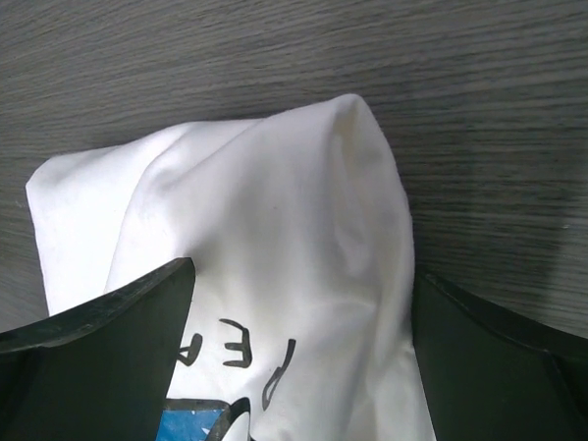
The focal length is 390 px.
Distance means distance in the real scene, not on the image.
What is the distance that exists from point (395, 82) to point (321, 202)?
5.8cm

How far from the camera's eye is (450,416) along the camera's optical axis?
100 mm

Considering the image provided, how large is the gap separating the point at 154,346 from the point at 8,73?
29.3cm

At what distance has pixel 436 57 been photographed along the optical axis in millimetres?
130

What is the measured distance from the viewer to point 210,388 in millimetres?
172

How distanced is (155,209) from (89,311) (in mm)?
66

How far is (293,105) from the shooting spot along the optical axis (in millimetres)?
165

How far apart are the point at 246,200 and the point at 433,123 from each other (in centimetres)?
7.1

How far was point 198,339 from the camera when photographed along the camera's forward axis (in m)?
0.17

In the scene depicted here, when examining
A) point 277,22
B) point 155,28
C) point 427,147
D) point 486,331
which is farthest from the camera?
point 155,28

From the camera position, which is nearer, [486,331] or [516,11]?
[486,331]

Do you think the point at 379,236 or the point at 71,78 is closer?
the point at 379,236

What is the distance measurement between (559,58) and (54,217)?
23.0 cm

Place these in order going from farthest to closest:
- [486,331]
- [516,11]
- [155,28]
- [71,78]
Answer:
[71,78]
[155,28]
[516,11]
[486,331]

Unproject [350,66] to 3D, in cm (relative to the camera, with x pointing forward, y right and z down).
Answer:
(14.7, 2.2, -5.9)

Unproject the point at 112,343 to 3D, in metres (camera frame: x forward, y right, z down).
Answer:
(0.088, -0.042, 0.028)

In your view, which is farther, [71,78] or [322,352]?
[71,78]

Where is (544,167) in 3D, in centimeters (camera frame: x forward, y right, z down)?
(11.8, 7.9, -1.7)

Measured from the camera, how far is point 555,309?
4.88 inches

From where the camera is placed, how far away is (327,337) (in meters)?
0.13

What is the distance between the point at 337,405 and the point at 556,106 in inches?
4.64

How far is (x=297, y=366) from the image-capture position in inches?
5.26

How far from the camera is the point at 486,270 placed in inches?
5.26
